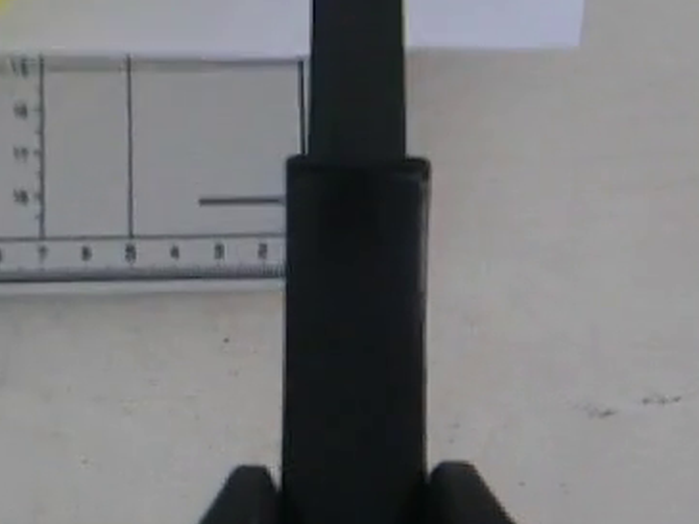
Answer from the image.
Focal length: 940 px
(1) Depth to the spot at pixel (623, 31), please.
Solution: ~0.240 m
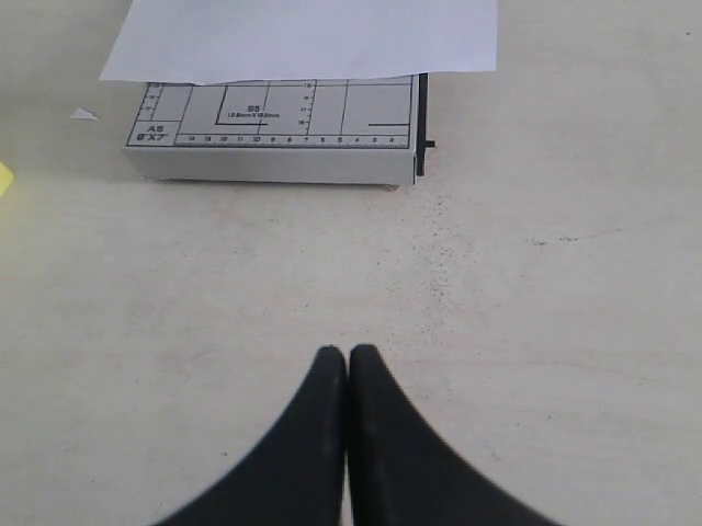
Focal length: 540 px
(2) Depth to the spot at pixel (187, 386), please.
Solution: ~0.290 m
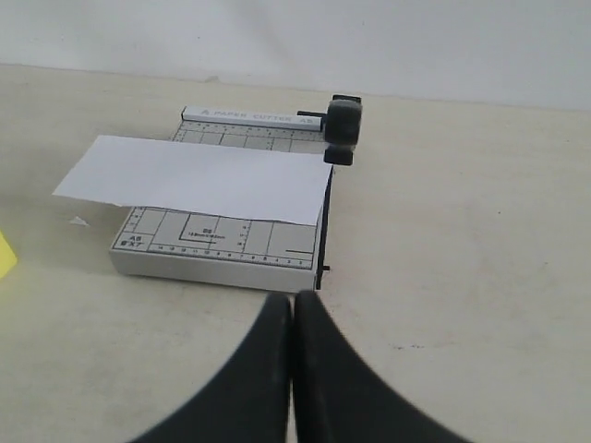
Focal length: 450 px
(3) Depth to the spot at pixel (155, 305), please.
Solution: ~0.392 m
